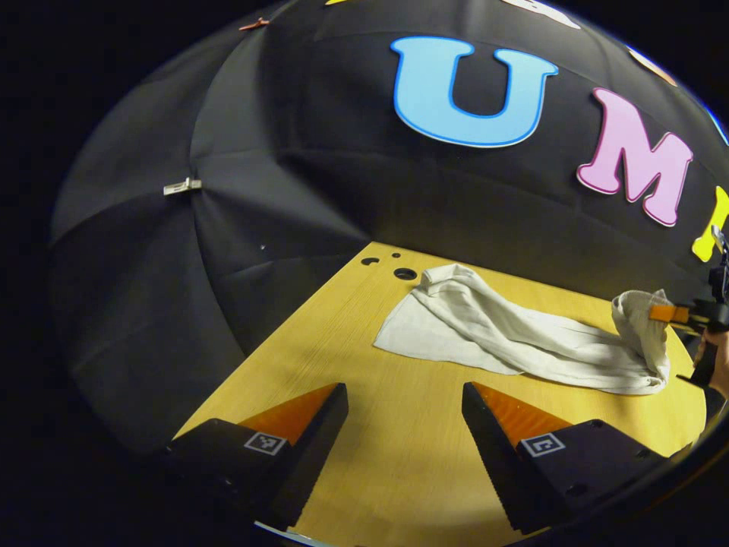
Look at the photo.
- Give the depth of the spot at pixel (283, 352) relative to the camera. In centimetres, please. No need to be exact.
- Approx. 33cm
- Of the two, the spot at pixel (451, 452) and the spot at pixel (266, 185), which is closest to the camera?
- The spot at pixel (451, 452)
- At what distance from the camera does the spot at pixel (444, 112) appear in centimetres? No need to be exact.
- Approx. 34cm
- What's the depth of the spot at pixel (233, 251) in this frame in centimetres? No need to be exact.
- Approx. 59cm
